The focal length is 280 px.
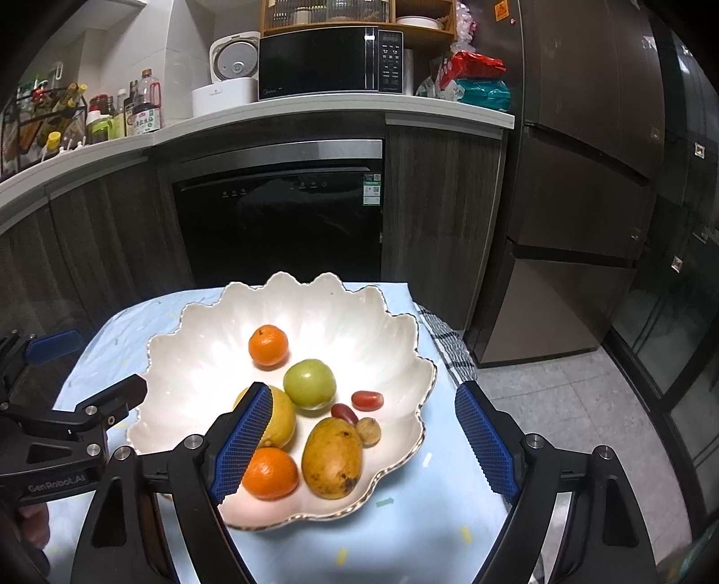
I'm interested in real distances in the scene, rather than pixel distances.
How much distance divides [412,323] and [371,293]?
0.066 m

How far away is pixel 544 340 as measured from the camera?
85.5 cm

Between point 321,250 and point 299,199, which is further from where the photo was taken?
point 321,250

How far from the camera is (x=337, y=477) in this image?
0.515 feet

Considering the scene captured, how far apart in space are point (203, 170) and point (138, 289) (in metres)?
0.356

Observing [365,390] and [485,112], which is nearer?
[365,390]

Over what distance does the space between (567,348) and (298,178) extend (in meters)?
1.148

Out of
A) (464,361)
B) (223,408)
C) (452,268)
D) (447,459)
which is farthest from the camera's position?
(452,268)

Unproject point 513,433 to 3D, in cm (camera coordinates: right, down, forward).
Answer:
(4.8, 4.0, 7.3)

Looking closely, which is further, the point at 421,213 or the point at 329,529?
the point at 421,213

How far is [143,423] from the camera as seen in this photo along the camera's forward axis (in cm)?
16.8

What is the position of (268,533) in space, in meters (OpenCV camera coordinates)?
(-0.075, 0.177, 0.154)

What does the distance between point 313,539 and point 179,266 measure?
840 mm

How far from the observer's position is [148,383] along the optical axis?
20.5cm

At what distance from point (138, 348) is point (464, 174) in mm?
798

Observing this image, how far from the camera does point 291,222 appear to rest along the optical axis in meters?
0.696

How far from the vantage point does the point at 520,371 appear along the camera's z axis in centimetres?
90.5

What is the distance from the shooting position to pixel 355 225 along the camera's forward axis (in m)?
0.714

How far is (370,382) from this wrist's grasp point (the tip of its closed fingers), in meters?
0.149

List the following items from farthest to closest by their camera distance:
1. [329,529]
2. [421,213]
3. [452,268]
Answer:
[452,268] > [421,213] > [329,529]

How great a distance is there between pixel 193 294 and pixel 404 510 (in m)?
0.455

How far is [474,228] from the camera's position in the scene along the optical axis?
72.9cm

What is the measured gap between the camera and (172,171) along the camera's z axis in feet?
1.836

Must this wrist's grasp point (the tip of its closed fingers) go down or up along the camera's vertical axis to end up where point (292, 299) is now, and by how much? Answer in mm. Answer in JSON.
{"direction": "up", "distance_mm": 48}

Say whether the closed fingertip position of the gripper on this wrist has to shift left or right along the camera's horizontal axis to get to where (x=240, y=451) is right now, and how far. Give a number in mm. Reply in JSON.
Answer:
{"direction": "left", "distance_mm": 41}

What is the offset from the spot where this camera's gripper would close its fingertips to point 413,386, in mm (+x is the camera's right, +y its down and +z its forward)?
(41, 29, 95)

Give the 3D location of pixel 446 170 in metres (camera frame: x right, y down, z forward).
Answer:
(0.215, -0.356, 0.631)
